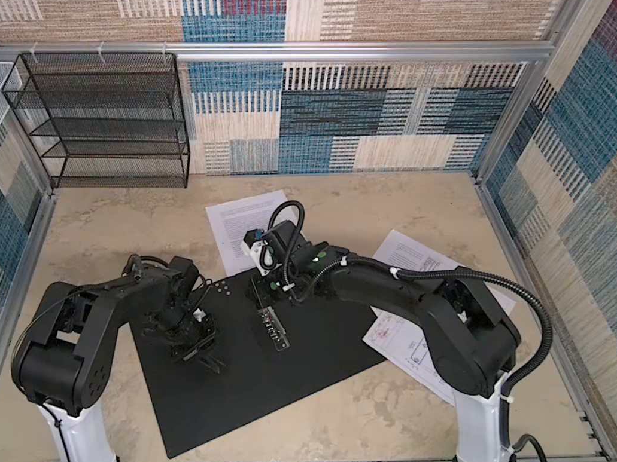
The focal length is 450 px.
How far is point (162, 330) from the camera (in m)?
0.81
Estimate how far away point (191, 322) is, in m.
0.82
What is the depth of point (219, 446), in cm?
81.1
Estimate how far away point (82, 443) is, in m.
0.57
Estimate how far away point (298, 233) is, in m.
0.77
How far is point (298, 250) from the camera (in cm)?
76.3
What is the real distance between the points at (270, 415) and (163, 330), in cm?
25.9
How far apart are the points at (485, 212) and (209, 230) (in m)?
0.70
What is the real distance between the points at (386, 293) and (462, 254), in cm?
56.8
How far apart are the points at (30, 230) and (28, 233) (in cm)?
0.9
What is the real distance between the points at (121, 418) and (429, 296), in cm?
61.5
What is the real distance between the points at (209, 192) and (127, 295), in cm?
65.6
